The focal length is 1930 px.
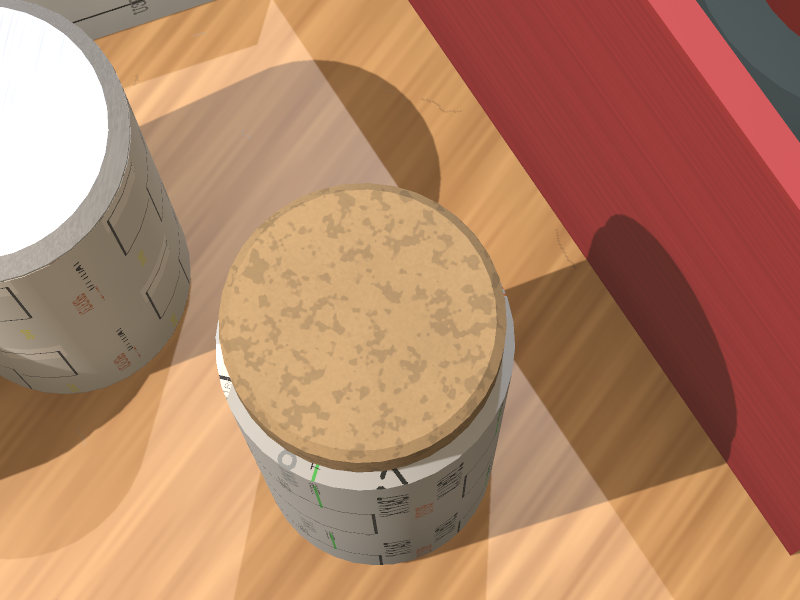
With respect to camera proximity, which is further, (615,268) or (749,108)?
(615,268)

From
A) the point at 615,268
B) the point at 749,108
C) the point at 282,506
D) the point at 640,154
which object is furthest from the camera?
the point at 615,268

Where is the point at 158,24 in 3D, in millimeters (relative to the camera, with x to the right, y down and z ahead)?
(-69, -79, 552)

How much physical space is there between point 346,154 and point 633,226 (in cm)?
10.4

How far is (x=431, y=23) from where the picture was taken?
0.542m

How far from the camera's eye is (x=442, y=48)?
547mm

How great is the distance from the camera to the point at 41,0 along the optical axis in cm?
51.6

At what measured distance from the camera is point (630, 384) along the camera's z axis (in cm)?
52.4

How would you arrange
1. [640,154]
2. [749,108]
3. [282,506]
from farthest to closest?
1. [282,506]
2. [640,154]
3. [749,108]

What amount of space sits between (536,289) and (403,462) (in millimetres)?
164

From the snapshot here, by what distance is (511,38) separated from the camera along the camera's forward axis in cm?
47.4

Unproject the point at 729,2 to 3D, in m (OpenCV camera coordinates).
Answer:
(0.085, -0.076, 0.496)

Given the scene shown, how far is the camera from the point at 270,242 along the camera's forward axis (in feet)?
1.237

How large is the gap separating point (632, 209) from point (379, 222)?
10.3 cm

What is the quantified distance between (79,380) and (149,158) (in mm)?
80

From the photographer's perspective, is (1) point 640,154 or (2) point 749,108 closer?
(2) point 749,108

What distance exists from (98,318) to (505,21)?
122mm

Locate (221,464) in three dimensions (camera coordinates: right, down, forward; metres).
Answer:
(-0.048, 0.044, 0.519)

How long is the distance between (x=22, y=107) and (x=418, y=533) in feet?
0.450

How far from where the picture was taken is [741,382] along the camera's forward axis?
460 mm

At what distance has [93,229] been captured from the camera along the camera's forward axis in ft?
1.358

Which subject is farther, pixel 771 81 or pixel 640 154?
pixel 771 81

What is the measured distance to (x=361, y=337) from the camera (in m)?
0.372
